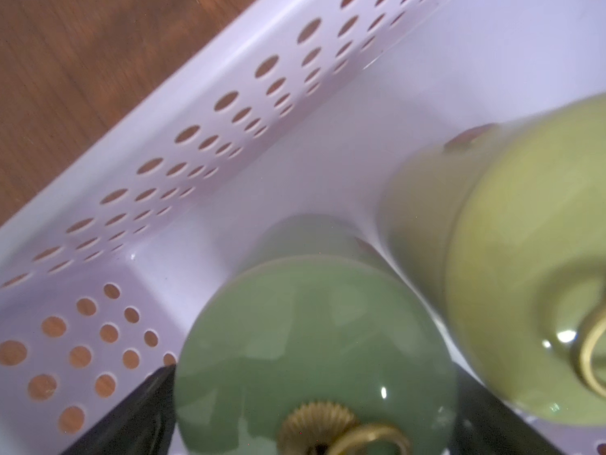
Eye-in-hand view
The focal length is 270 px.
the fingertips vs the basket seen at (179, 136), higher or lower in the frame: Lower
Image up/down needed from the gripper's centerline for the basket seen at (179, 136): Up
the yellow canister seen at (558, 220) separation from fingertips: 0.082 m
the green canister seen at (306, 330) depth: 0.067 m
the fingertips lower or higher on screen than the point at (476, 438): Higher
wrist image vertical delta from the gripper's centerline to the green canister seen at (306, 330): 0.034 m up
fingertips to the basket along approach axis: 0.022 m
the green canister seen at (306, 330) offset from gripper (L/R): 0.001 m left
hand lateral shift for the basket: 0.040 m left
